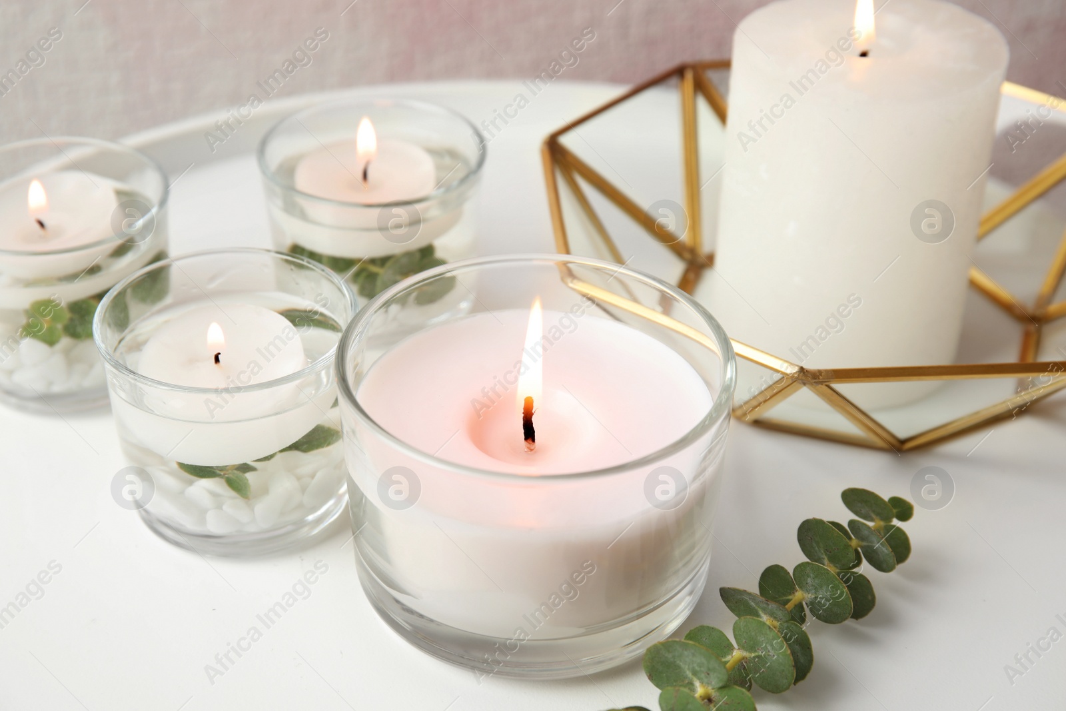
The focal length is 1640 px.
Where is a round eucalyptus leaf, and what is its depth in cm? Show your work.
Position in the image: (683, 666)
Edge pixels: (644, 659), (728, 675)
Span in the image = sqrt((728 - 644)^2 + (675 - 659)^2) = 86 px
Real span ≈ 2.2 cm
Distance = focal length * real span / span in the image = 1640 * 2.2 / 86 = 42.0 cm
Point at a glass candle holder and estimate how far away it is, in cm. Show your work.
Position in the image: (536, 463)
Edge pixels: (508, 674), (559, 255)
Span in the image = sqrt((559 - 508)^2 + (674 - 255)^2) = 422 px
Real span ≈ 11.1 cm
Distance = focal length * real span / span in the image = 1640 * 11.1 / 422 = 43.1 cm
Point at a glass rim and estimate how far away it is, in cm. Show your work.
Position in the image: (566, 476)
Edge pixels: (339, 355), (735, 378)
Span in the image = sqrt((735 - 339)^2 + (378 - 355)^2) = 397 px
Real span ≈ 10.2 cm
Distance = focal length * real span / span in the image = 1640 * 10.2 / 397 = 42.1 cm
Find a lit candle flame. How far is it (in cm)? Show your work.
Position in the image: (531, 373)
Edge pixels: (527, 451), (537, 296)
Span in the image = sqrt((537 - 527)^2 + (451 - 296)^2) = 155 px
Real span ≈ 4.1 cm
Distance = focal length * real span / span in the image = 1640 * 4.1 / 155 = 43.4 cm
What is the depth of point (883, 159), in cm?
47.3
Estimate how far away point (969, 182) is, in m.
0.488
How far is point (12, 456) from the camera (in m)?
0.513
